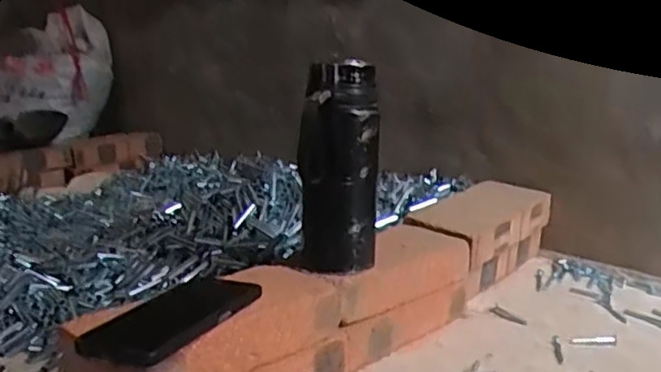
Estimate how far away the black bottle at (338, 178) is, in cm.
67.4
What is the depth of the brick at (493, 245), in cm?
94.8
